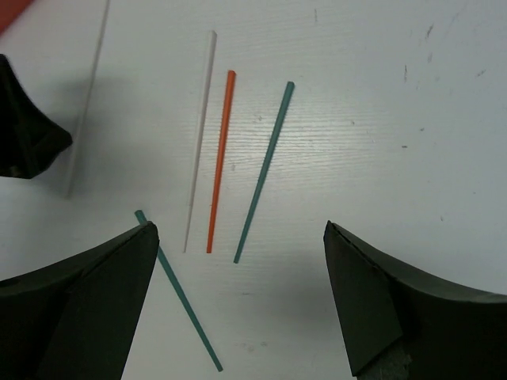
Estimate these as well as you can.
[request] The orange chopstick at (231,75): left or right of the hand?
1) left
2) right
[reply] 1)
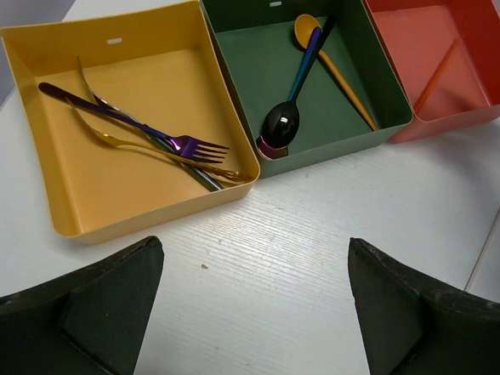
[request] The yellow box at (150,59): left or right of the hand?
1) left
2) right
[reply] 1)
